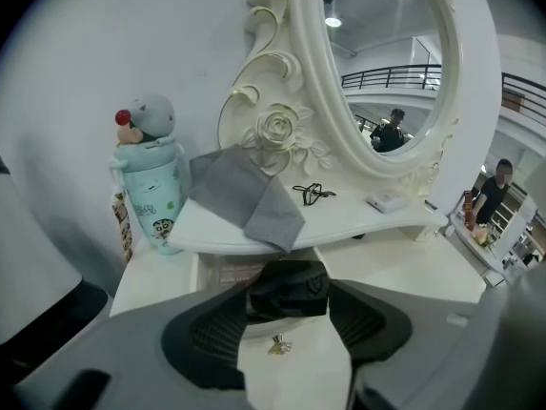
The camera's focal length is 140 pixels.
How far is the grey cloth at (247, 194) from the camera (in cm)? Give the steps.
Actual span ≈ 7.4 cm
Edges: (229, 221), (263, 172)
Span in pixels = √((263 - 229)² + (221 - 172)²) = 60 px
Depth = focal length × actual span / span in pixels = 140 × 7.4 / 60 = 17.3 cm
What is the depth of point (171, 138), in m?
0.133
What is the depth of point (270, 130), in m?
0.180
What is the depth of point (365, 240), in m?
0.326
